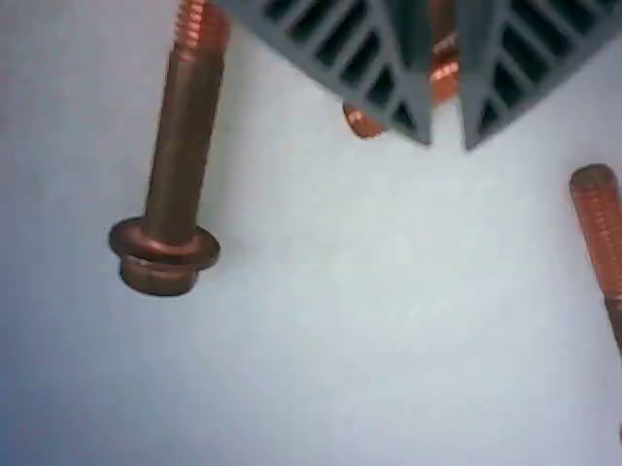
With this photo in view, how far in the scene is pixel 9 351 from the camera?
170 millimetres

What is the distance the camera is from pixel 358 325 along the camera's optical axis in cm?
15.6

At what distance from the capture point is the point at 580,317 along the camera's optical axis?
147mm

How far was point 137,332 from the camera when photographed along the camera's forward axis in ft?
0.543

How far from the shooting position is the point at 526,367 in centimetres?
14.8

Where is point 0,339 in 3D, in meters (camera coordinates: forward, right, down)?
(0.170, -0.120, 0.041)

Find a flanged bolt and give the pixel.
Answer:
(180, 165)

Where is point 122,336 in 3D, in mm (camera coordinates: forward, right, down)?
(166, -71, 39)

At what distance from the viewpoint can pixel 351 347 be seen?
15.6 centimetres

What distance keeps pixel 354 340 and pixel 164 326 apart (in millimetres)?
71

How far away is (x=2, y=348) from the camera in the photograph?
170 millimetres

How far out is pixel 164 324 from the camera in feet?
0.540
